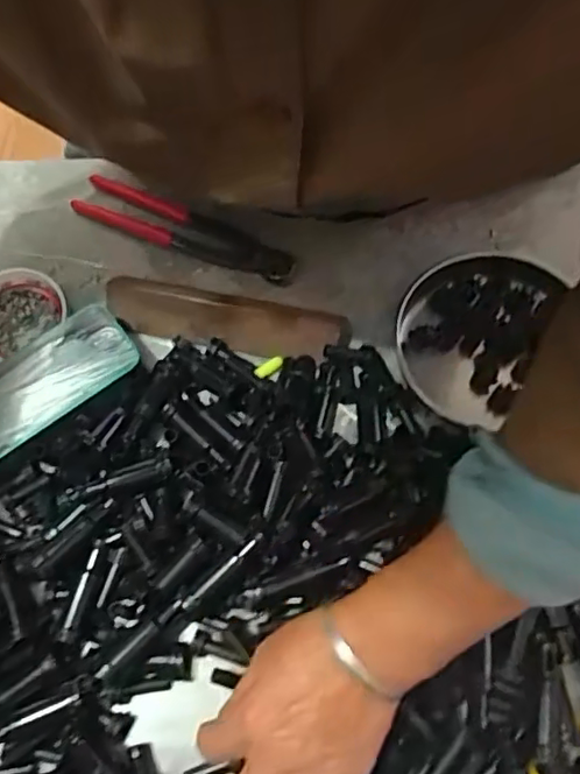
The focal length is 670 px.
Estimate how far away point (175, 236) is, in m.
0.539
